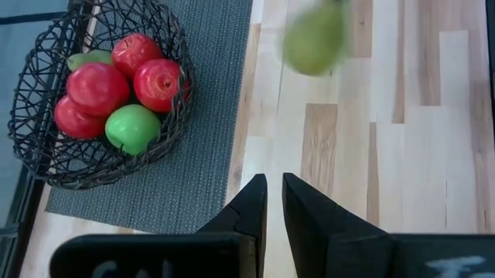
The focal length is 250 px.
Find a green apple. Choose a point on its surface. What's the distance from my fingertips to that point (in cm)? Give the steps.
Where the fingertips would meet: at (273, 185), depth ≈ 11.0 cm
Green apple: at (133, 124), depth ≈ 36.4 cm
Ahead = object depth - fingertip depth = 36.4 - 11.0 = 25.4 cm
Right of the fingertips ≈ -18.0 cm
Down from the fingertips ≈ -4.4 cm
Distance = sqrt(ahead^2 + right^2 + down^2) = sqrt(25.4^2 + (-18.0)^2 + (-4.4)^2) = 31.4 cm
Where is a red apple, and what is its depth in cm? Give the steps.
Position in the image: (136, 49)
Edges: (116, 66), (153, 40)
Apparent size = sqrt((153 - 116)^2 + (66 - 40)^2) = 45 px
Actual size ≈ 7.3 cm
Depth = focal length * actual size / apparent size = 250 * 7.3 / 45 = 40.6 cm
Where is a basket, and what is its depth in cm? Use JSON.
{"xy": [85, 26], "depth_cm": 55.4}
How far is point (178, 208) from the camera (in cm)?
40.3
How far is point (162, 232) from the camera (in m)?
0.40
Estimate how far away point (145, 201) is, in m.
0.42
